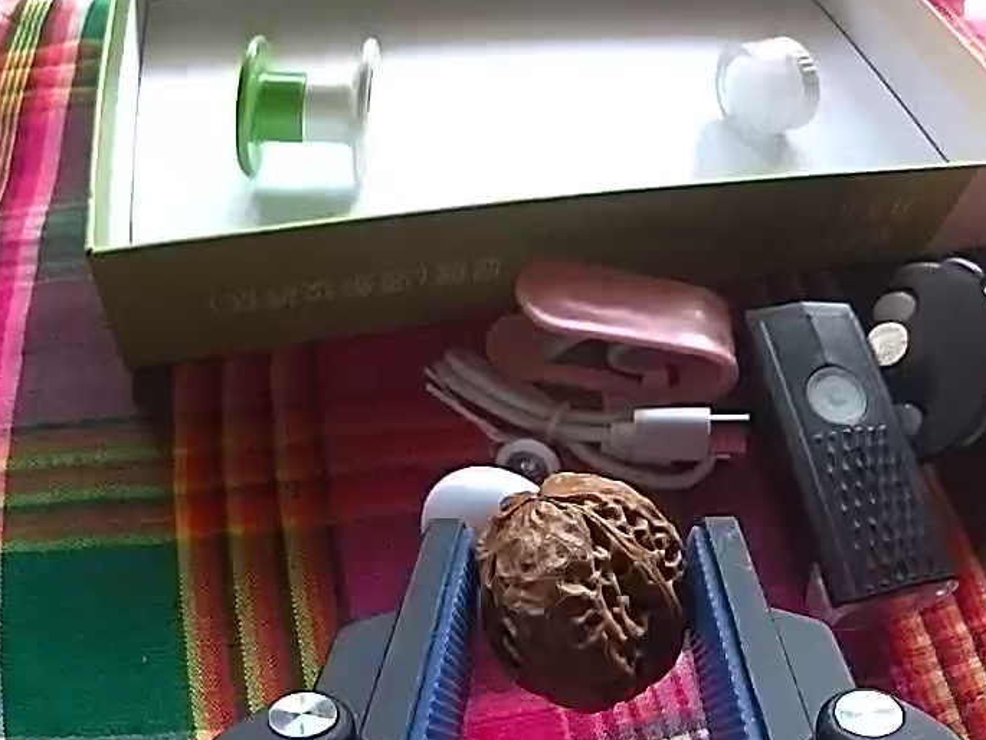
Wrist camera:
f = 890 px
1. If the black remote slides left in the image, does the sideways gap between it and the brown walnut get smaller?
Options: yes | no
yes
2. After releasing the brown walnut, which way in the camera image should the wrist move to get to the black remote, left or right?
Options: left | right
right
3. If the brown walnut gets picked up only if it is not farther from the camera than the green spool, does the brown walnut get picked up?
Options: yes | no
yes
4. With image rows numbered from the top starting at zero, is the row number of the brown walnut smaller than that of the green spool?
Options: yes | no
no
5. To centre the green spool in the photo, should the camera be panned left or right?
Options: left | right
left
6. From the viewpoint of someone looking out from the camera, is the green spool on their right or left?
Options: left | right
left
